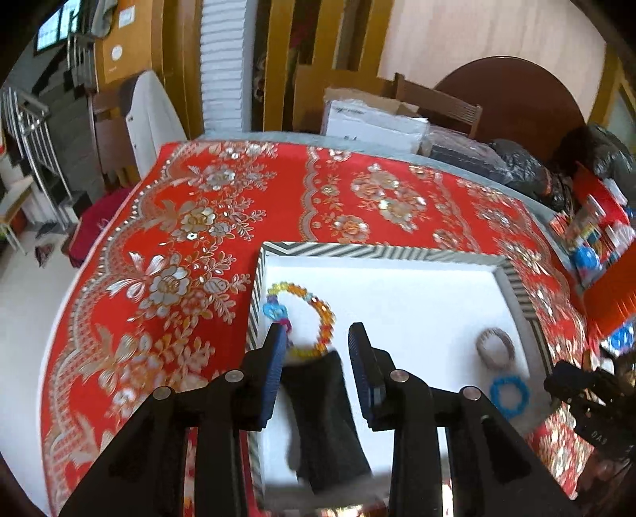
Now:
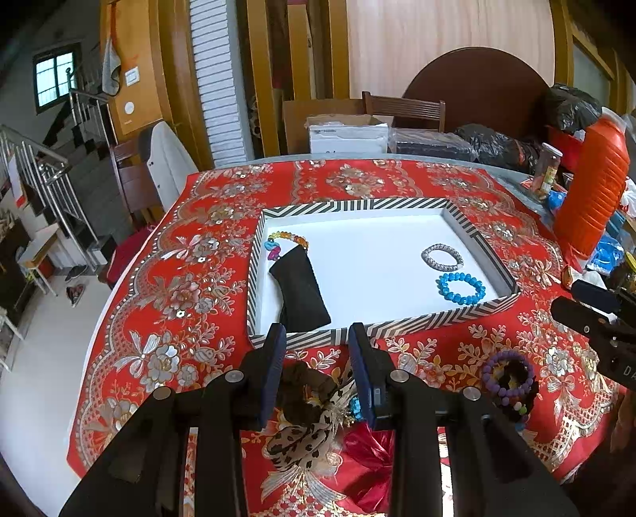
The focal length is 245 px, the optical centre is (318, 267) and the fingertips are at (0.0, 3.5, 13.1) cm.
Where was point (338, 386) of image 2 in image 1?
out of view
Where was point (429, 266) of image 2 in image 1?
[483, 362]
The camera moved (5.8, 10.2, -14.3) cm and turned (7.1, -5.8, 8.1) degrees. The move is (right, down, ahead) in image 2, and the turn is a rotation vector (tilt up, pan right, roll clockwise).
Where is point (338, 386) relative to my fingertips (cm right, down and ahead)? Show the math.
Same point in image 1: out of view, so can't triangulate
Depth ~ 19.9 cm
Right of the camera ~ 1.7 cm
Down from the camera ~ 10.6 cm
Offset = (right, down, depth) - fingertips = (1.7, 10.6, 19.9) - (0.0, 3.5, 13.1) = (1.7, 7.1, 6.8) cm
Between the fingers? no
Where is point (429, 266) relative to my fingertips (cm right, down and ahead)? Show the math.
Same point in image 1: (483, 362)
Lens distortion: too large to triangulate
Depth ~ 31.9 cm
Right of the camera ~ 15.6 cm
Down from the camera ~ -0.1 cm
Offset = (right, down, depth) - fingertips = (15.6, -0.1, 31.9) - (0.0, 3.5, 13.1) = (15.6, -3.6, 18.8) cm
Between the fingers? no
